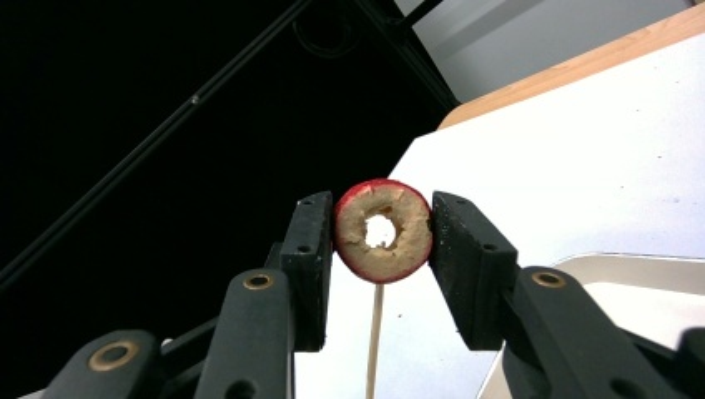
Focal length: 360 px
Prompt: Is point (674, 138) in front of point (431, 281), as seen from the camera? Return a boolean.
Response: True

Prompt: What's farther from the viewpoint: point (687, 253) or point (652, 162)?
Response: Point (652, 162).

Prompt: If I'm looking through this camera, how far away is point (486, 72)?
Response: 1543mm.

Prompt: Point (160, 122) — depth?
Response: 1060mm.

